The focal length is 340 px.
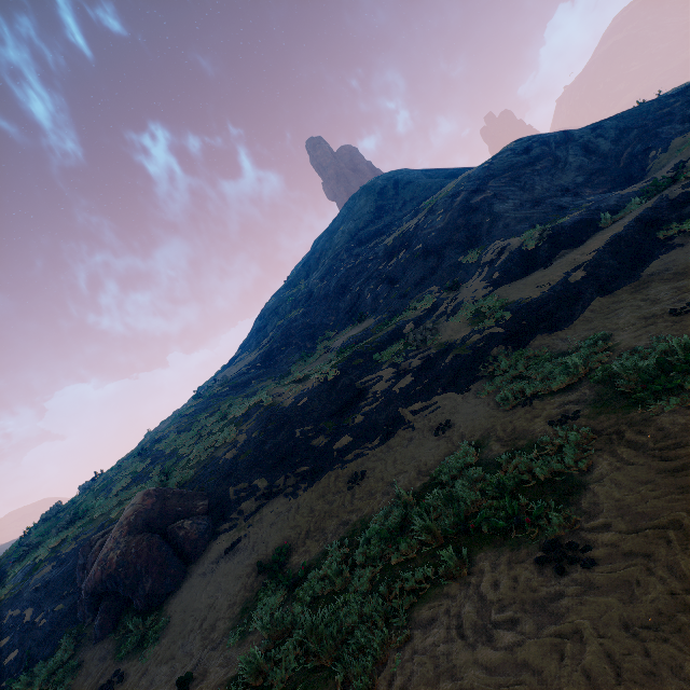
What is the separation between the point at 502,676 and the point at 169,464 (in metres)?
18.4

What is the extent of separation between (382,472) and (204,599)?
17.3 ft

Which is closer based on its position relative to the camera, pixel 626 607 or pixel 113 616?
pixel 626 607

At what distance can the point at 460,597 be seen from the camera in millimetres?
3854

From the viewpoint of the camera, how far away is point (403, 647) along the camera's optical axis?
12.1 feet

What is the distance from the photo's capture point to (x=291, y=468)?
11.7 metres

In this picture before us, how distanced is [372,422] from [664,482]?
8420 millimetres

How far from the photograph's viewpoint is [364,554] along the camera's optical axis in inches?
242

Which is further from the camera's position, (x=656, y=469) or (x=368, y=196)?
(x=368, y=196)

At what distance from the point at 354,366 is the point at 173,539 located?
29.3ft

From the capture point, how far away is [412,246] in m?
23.4

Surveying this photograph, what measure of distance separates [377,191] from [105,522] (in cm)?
3789

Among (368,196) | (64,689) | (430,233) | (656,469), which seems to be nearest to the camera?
(656,469)

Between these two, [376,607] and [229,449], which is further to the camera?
[229,449]

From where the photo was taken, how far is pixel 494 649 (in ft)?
9.89

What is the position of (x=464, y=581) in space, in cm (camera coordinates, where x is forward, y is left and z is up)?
(406, -140, -278)

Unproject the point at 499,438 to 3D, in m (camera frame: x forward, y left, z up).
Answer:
(7.09, -3.18, -1.92)

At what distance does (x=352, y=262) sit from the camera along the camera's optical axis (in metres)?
31.2

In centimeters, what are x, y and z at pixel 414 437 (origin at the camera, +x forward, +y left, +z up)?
(986, -199, -263)

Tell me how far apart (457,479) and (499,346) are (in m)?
5.90

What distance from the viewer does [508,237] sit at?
56.5ft

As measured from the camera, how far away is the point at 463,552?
14.4 feet

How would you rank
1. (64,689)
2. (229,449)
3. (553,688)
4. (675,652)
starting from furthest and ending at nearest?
1. (229,449)
2. (64,689)
3. (553,688)
4. (675,652)
